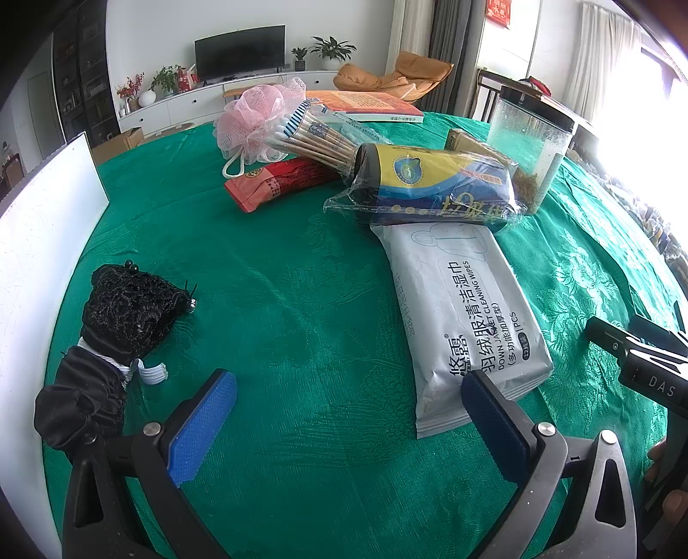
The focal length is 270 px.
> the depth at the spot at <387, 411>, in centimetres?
11.1 centimetres
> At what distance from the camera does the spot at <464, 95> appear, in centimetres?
188.7 centimetres
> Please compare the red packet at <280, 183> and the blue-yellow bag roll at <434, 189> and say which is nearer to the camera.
the blue-yellow bag roll
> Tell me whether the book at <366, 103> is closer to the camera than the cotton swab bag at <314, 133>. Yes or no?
no
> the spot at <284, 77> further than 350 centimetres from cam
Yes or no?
no
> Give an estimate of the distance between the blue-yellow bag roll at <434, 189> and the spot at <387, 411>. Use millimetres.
128 millimetres
